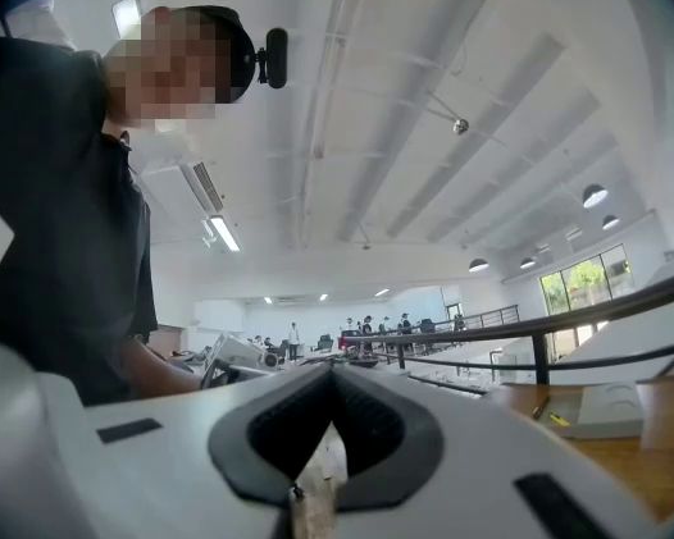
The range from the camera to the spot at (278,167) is 3.038 m.
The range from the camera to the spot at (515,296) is 5.877 m.
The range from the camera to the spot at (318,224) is 4.975 m.
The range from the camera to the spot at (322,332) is 5.954 m.
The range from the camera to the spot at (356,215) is 4.659 m.
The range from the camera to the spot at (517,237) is 5.279 m.
